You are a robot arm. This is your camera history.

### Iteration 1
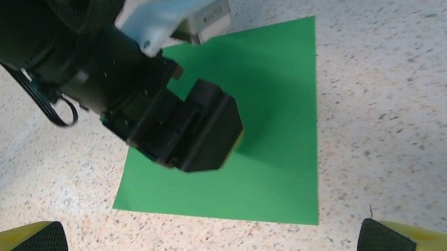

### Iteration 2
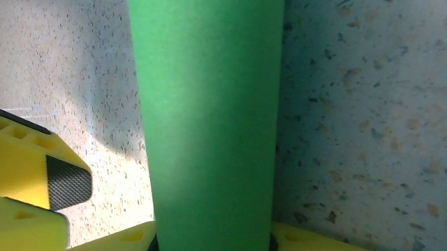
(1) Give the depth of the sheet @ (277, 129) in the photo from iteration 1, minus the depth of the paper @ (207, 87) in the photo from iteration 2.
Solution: 21.1cm

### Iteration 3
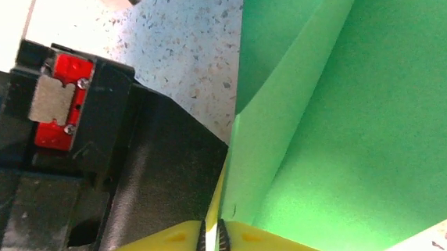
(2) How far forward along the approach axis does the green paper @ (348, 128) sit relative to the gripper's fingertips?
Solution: Approx. 4.1cm

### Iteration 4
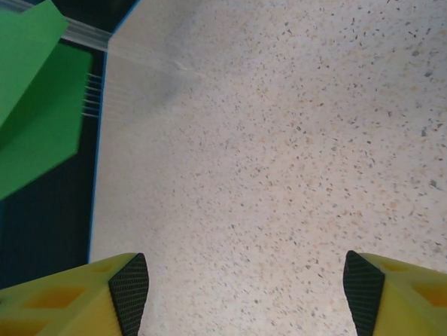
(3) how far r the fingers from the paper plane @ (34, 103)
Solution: Approx. 24.3cm
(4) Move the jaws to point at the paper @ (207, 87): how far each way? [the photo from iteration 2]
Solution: Left: 0.1cm / up: 5.4cm
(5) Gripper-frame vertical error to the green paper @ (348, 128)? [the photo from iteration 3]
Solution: Up: 1.6cm
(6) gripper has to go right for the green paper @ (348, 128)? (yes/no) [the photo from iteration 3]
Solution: Yes
